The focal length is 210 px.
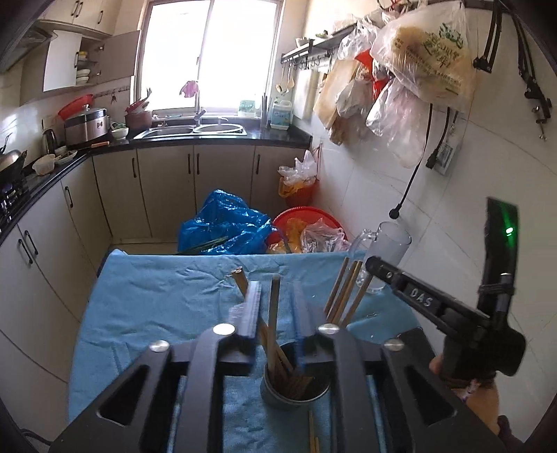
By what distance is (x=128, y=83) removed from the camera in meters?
1.081

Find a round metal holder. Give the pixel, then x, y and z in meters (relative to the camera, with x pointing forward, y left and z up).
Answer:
[296, 390], at (0.217, -0.024, -0.201)

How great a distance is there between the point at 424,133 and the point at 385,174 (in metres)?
0.230

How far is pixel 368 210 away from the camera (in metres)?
0.779

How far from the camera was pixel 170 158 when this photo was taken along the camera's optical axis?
1107 millimetres

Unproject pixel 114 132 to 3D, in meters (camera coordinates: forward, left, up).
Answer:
(1.011, 1.096, 0.668)

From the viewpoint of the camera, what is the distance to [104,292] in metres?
0.323

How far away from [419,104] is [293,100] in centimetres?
120.2

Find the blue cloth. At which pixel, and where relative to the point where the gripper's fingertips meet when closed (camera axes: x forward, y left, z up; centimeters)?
[156,306], offset (20.7, 22.5, -10.4)

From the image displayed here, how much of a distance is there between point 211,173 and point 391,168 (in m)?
1.001

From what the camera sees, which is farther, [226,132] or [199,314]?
[226,132]

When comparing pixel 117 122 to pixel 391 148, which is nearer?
pixel 391 148

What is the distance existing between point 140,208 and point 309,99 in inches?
52.35

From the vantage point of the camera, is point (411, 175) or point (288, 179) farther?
point (288, 179)

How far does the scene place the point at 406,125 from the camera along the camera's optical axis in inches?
18.57

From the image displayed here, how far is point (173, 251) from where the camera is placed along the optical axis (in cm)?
139.6

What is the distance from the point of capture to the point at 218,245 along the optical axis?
705 mm

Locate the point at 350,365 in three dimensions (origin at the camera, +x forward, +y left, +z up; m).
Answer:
(0.062, -0.026, -0.047)

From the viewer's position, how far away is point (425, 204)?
1.656 ft
